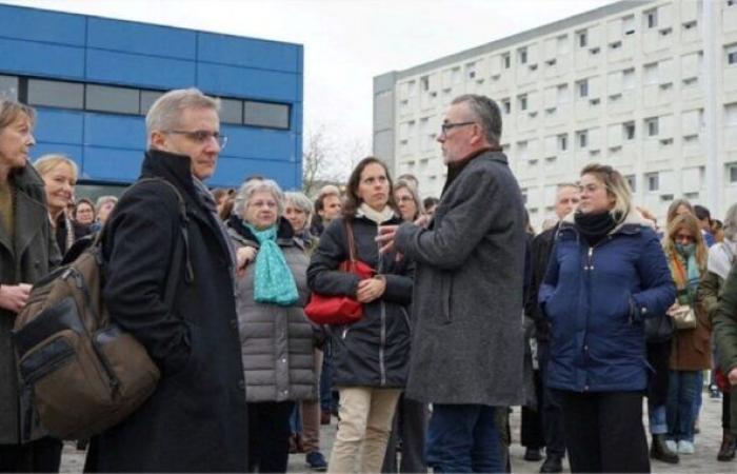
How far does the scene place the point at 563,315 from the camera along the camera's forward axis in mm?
6363

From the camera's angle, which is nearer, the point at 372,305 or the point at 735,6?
the point at 372,305

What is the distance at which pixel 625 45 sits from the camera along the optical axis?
79250 millimetres

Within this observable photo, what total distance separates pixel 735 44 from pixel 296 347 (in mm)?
68033

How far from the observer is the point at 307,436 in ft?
29.1

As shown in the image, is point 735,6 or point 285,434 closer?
point 285,434

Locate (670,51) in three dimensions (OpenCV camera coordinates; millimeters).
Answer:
(21212, -13068, 75625)

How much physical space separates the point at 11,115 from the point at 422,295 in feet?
6.93

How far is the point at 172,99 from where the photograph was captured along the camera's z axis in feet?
14.3

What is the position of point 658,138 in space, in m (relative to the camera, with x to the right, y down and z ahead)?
(20.48, -6.95, 75.94)

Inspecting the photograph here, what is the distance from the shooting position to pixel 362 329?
21.9 feet

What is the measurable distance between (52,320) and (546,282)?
3.72m

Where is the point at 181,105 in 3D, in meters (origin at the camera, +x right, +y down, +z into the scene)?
(-0.75, -0.53, 4.32)

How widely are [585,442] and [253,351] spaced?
2136 millimetres

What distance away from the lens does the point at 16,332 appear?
3.99m

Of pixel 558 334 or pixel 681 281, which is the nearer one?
pixel 558 334

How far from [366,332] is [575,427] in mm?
1376

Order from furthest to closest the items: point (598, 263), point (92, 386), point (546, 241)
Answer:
point (546, 241) → point (598, 263) → point (92, 386)

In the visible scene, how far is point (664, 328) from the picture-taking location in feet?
28.3

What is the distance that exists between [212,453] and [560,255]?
3132mm

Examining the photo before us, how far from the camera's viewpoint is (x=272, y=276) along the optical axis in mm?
6938

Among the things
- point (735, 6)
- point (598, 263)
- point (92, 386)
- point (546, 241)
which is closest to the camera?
point (92, 386)

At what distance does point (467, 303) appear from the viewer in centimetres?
514
